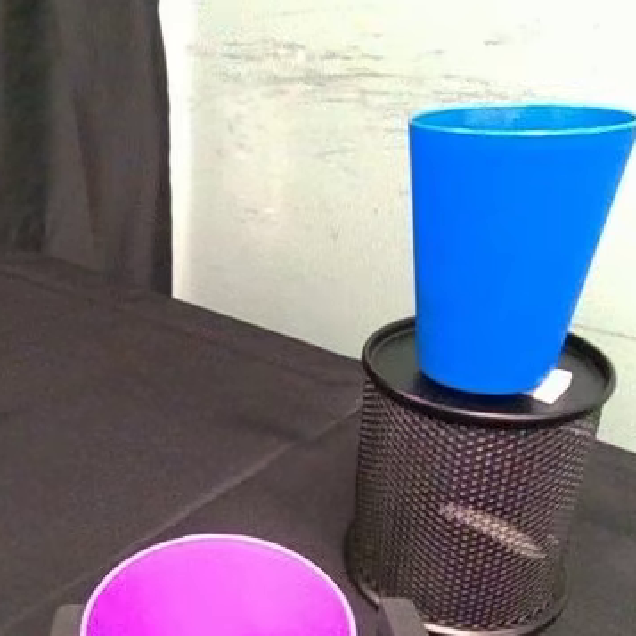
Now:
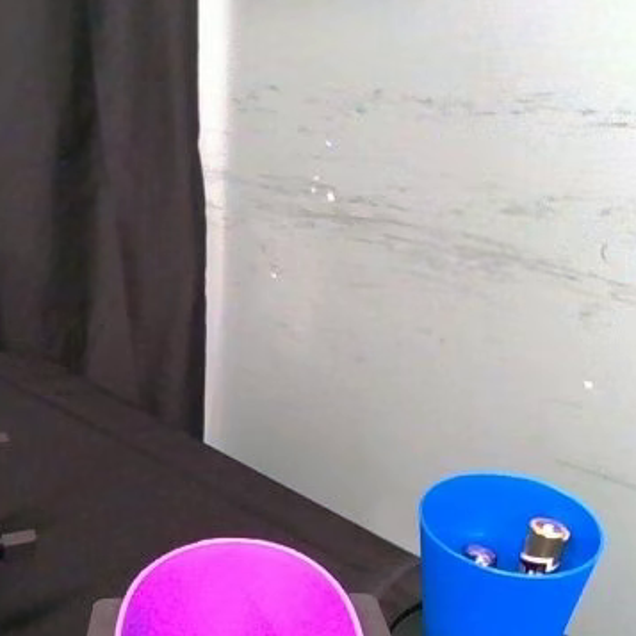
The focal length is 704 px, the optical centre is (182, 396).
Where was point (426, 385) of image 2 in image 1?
[405, 255]
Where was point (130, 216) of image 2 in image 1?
[88, 90]
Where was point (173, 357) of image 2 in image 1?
[138, 250]
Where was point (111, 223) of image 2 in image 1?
[67, 98]
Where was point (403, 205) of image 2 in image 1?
[378, 54]
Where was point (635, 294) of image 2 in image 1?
hidden
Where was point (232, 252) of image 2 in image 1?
[198, 135]
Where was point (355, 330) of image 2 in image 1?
[329, 204]
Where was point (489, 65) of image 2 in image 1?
out of view
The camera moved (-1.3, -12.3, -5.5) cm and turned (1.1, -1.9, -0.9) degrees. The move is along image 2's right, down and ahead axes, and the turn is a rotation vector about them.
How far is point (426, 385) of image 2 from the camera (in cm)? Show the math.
In image 1: (405, 255)
Lens distortion: small
Corrected for the turn = (405, 255) rotated by (-1.1, 1.9, 0.9) degrees = (432, 271)
Disparity in y = 271 - 385 = -114 px
Pixels from centre = 271 - 396 = -125 px
Depth = (focal length * move down - pixels from centre * move ahead) / disparity = (704 * (-12.3) - (-125) * (-5.5)) / (-114) = (-8659.2 - 687.5) / (-114) = -9346.7 / (-114) = 82.0 cm
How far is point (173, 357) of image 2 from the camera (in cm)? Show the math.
In image 1: (138, 250)
Lens distortion: small
Corrected for the turn = (138, 250) rotated by (-1.1, 1.9, 0.9) degrees = (164, 264)
Disparity in y = 264 - 357 = -93 px
Pixels from centre = 264 - 396 = -132 px
Depth = (focal length * move down - pixels from centre * move ahead) / disparity = (704 * (-12.3) - (-132) * (-5.5)) / (-93) = (-8659.2 - 726) / (-93) = -9385.2 / (-93) = 100.9 cm
